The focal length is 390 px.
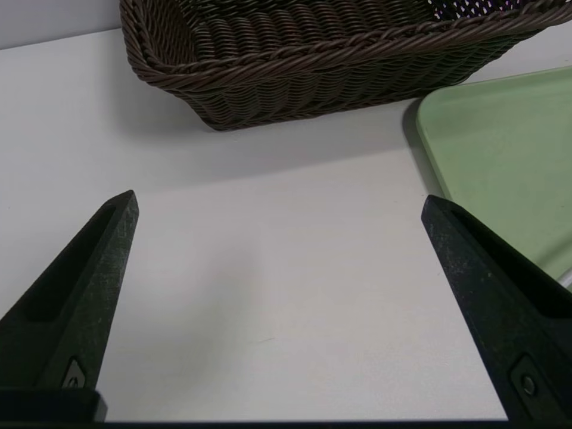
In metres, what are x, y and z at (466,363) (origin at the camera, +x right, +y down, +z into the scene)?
(0.112, 0.093, 0.249)

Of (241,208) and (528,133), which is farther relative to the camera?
(528,133)

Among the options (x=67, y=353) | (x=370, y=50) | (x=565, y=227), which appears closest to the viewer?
(x=67, y=353)

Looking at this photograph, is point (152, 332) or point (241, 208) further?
point (241, 208)

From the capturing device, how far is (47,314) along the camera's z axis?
0.07 m

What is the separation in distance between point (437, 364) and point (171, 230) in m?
0.20

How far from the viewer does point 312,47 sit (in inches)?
9.29

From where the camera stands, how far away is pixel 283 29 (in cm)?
37.2

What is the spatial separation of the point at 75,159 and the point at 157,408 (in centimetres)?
21.8

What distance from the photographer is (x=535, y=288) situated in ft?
0.28

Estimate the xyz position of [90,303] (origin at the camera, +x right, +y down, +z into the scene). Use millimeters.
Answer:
(-43, 20, 80)

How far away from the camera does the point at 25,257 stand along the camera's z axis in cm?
28.1

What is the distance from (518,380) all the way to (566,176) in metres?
0.28

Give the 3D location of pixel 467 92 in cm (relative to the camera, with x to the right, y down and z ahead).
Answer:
(15.1, -10.2, 33.6)

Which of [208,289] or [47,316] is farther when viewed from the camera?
[208,289]

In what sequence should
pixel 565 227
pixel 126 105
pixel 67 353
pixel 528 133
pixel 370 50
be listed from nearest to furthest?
pixel 67 353 → pixel 370 50 → pixel 565 227 → pixel 528 133 → pixel 126 105

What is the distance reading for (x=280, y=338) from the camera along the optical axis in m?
0.26

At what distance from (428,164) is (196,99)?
187 millimetres

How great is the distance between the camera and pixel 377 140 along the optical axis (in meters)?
0.33

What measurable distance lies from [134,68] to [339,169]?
0.553 feet

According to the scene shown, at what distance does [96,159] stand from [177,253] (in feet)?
0.40

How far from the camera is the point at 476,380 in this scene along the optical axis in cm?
24.5

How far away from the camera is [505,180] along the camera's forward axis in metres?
0.31
